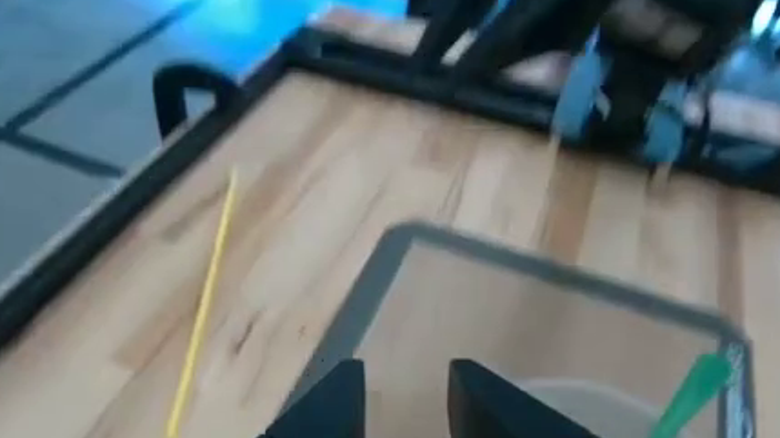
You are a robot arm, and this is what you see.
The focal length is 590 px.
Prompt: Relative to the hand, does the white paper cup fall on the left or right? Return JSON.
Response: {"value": "right"}

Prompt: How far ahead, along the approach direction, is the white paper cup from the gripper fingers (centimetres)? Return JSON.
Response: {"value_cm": 18.6}

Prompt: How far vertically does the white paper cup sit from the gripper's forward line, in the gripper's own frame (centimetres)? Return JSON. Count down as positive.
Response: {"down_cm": 12.0}

